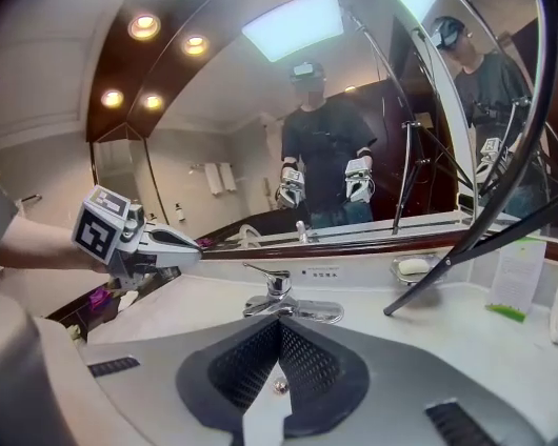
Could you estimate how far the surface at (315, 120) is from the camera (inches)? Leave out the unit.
32.0
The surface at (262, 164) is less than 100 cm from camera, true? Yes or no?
no
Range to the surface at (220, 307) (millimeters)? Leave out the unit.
442
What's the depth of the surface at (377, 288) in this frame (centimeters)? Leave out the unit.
32.8
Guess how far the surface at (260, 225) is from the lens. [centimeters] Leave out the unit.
215.0
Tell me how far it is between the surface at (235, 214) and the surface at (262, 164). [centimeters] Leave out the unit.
70.8
